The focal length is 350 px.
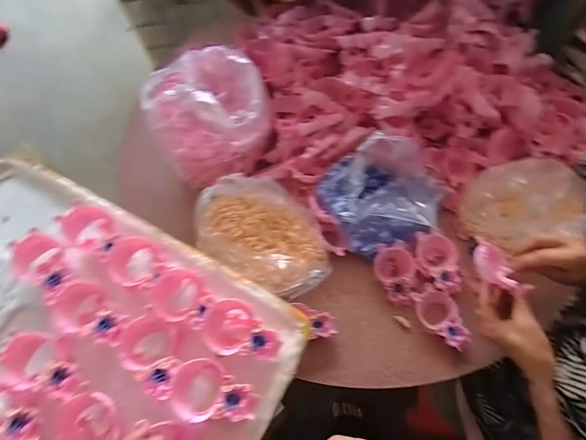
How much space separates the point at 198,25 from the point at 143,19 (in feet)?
0.873

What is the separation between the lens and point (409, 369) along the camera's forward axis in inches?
20.92

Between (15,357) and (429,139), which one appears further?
(429,139)

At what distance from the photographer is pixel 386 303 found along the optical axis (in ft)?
1.865

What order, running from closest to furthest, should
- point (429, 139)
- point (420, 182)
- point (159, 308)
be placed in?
1. point (159, 308)
2. point (420, 182)
3. point (429, 139)

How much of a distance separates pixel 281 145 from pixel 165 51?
4.718ft

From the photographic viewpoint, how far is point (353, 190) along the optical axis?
552 mm

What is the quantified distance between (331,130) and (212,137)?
0.220m

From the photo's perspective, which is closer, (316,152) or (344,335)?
(344,335)

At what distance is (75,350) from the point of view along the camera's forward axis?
409 millimetres

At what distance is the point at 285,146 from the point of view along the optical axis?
0.652 metres

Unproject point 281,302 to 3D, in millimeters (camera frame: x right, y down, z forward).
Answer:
(-14, 102, 435)

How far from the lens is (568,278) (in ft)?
1.525

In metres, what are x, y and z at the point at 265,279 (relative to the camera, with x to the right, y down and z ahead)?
(-0.042, 0.091, 0.539)

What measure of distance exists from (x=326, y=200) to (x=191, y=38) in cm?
157.4

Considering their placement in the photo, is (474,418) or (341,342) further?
(474,418)

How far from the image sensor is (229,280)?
44.2 centimetres

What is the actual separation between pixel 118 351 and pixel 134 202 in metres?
0.366

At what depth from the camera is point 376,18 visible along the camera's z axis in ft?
2.055

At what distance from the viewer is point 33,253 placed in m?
0.464

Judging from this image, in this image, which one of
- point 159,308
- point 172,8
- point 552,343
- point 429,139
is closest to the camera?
point 159,308

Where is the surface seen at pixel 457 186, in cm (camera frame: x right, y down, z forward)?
(30.0, -6.1, 63.6)

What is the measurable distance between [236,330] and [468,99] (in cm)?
55.1
